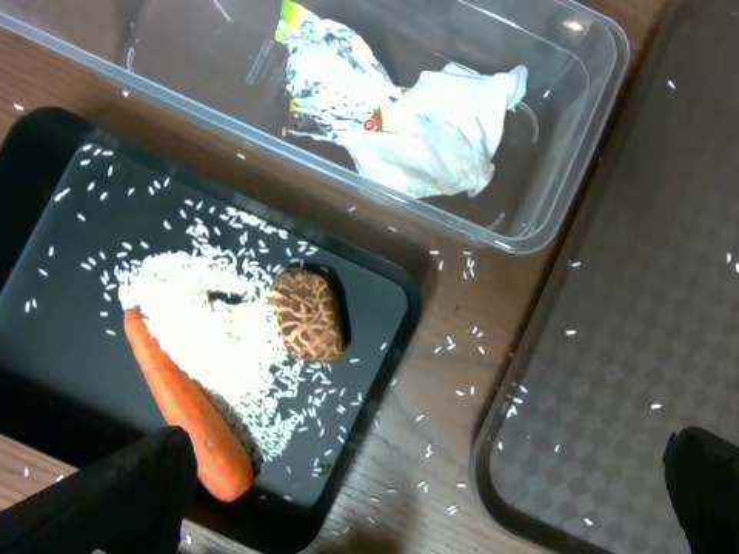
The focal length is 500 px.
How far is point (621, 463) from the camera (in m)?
0.34
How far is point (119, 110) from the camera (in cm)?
34.1
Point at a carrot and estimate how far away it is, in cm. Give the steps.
Pixel: (190, 413)
Edge pixels: (124, 318), (240, 492)
Size in pixels = sqrt((240 - 124)^2 + (492 - 318)^2) = 209 px
Real size ≈ 13.8 cm
Depth = focal length * real size / size in pixels = 500 * 13.8 / 209 = 33.0 cm
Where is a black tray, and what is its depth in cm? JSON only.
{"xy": [42, 379], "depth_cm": 32.9}
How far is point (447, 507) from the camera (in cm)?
33.5
